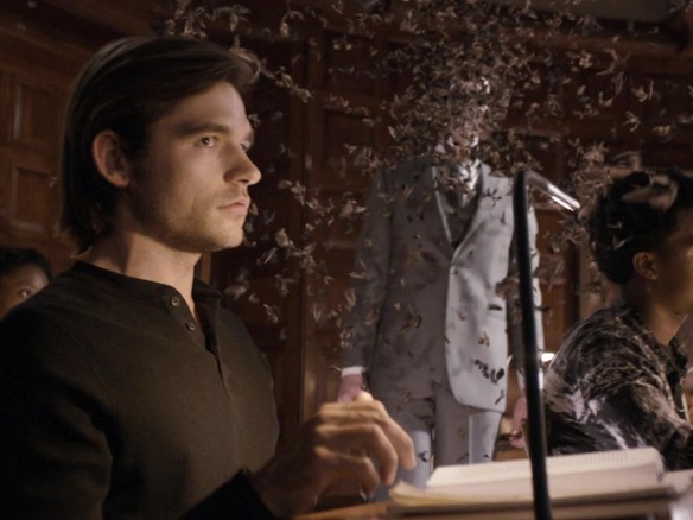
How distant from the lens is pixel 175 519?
1.08m

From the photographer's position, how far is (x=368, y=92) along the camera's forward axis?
6.03 m

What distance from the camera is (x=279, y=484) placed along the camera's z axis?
1.00m

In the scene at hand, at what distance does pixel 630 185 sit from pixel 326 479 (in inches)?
53.9

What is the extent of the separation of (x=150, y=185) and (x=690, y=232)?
1.18 meters

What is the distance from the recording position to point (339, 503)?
5.08 metres

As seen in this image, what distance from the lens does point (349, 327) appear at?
325cm

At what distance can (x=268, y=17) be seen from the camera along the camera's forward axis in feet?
18.8

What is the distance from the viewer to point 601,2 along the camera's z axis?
6527 millimetres

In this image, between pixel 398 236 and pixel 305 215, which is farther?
pixel 305 215

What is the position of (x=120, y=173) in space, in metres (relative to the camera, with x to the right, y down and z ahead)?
(-0.25, -0.10, 1.28)

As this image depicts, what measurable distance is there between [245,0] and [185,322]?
4.62 meters

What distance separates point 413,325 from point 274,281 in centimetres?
257

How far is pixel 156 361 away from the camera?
1.14 meters

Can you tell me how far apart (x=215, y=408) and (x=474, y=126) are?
2.22m

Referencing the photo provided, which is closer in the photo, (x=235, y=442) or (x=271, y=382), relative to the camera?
(x=235, y=442)

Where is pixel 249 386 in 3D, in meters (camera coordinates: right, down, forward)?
(-0.11, 0.15, 1.31)

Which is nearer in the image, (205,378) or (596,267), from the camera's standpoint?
(205,378)

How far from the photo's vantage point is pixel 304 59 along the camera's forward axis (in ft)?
19.1

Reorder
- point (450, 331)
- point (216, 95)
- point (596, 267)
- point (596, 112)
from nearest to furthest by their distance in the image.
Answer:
point (216, 95)
point (596, 267)
point (450, 331)
point (596, 112)

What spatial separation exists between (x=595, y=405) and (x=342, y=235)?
4080 mm

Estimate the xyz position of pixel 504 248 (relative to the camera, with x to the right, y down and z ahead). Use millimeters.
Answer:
(462, -33, 3307)

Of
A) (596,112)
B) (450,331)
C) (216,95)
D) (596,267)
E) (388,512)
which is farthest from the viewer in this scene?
(596,112)
